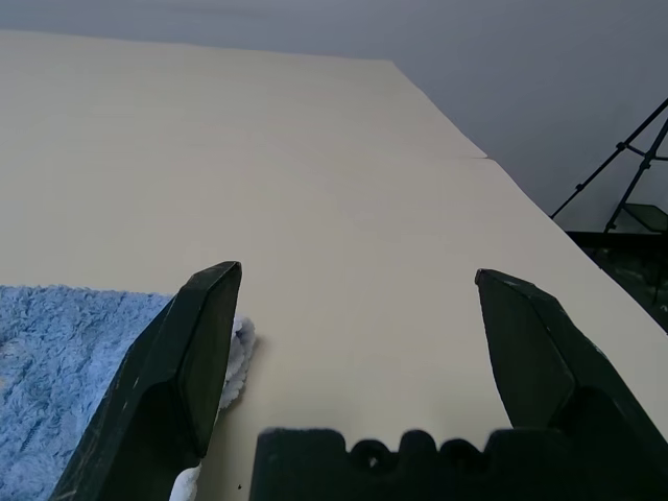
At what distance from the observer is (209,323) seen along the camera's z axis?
0.092 m

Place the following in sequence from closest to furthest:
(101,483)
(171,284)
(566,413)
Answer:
(101,483), (566,413), (171,284)

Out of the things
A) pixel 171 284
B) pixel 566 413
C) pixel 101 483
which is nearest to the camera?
pixel 101 483

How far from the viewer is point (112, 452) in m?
0.061

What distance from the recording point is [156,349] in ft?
0.259

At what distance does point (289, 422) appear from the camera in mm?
183

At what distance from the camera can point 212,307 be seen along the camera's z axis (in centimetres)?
9.5

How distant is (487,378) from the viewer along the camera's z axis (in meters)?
0.211

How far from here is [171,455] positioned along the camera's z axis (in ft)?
0.257

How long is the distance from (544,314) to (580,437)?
0.083 ft

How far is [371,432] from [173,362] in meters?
0.130

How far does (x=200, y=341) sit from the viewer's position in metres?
0.086

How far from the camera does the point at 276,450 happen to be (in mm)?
60

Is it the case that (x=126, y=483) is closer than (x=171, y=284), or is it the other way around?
(x=126, y=483)

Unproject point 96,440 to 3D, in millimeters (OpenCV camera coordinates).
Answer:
(-36, 30, 64)

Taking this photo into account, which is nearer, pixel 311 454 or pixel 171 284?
pixel 311 454

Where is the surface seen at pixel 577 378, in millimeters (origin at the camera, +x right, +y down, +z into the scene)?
(47, 24, 76)

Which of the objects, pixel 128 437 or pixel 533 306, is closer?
pixel 128 437

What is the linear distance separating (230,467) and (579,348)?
0.457 feet

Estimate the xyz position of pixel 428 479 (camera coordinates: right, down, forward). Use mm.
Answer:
(14, 32, 58)

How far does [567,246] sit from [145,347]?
1.061 feet

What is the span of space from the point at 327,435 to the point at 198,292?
0.151 ft
